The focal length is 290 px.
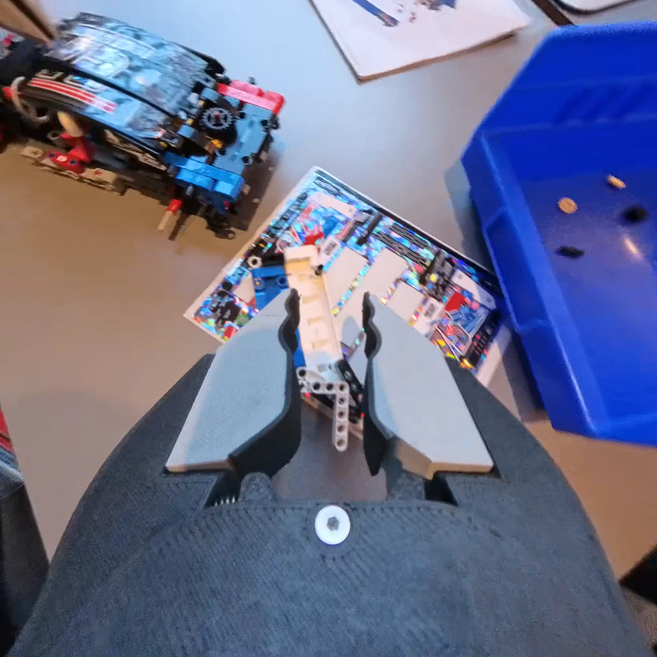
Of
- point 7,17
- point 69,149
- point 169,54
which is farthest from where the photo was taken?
point 69,149

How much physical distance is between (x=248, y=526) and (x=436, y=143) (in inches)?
12.02

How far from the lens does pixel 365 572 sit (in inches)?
1.77

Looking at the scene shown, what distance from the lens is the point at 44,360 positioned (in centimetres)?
19.7

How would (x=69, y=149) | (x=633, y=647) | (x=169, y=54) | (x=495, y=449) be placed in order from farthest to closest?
(x=69, y=149), (x=169, y=54), (x=495, y=449), (x=633, y=647)

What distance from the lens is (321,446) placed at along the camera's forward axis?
7.53 inches

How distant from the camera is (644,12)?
1.020 ft

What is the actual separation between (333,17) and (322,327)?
31.8cm

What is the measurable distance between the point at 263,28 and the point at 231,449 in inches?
15.16

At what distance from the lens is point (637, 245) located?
0.774 ft

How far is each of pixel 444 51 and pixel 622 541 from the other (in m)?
0.422

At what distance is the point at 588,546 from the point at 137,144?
0.811 feet

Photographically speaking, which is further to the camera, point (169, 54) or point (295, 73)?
point (295, 73)

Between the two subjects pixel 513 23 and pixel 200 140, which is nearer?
pixel 200 140

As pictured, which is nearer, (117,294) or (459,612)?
(459,612)

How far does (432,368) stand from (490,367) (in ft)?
0.483

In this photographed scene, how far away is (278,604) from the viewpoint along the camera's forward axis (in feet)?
0.138

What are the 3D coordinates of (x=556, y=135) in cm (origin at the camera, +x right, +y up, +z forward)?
(16.5, 13.9, 20.7)

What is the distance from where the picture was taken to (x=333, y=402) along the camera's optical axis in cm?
19.6

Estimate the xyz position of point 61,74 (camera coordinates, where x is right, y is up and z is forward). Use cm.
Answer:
(-16.0, 15.3, 17.5)

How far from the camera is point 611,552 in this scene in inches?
7.17

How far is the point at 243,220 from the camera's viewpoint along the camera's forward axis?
22.9 cm

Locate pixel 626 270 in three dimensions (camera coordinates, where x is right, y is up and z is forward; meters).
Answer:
(0.238, 0.046, 0.230)
